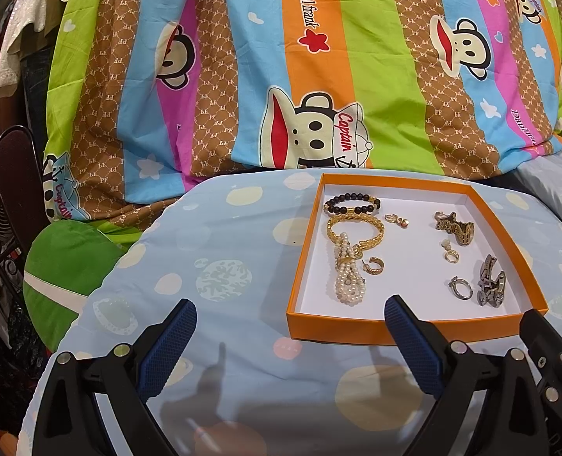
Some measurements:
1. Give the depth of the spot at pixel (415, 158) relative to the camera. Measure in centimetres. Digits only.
39.5
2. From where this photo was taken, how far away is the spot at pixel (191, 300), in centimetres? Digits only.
18.9
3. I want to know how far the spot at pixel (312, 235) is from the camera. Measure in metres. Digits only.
0.212
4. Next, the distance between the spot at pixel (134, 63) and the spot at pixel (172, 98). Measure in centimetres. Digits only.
15.5
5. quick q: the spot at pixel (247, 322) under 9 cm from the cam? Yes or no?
No
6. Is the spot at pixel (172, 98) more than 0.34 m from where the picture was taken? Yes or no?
Yes
